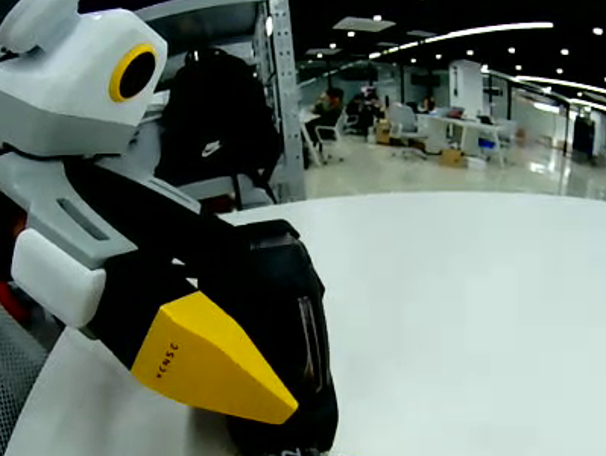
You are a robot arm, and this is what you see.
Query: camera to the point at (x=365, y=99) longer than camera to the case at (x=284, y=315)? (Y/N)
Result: Y
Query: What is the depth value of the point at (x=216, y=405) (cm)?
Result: Roughly 8.0 centimeters
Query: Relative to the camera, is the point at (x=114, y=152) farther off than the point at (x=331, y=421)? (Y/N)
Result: Y
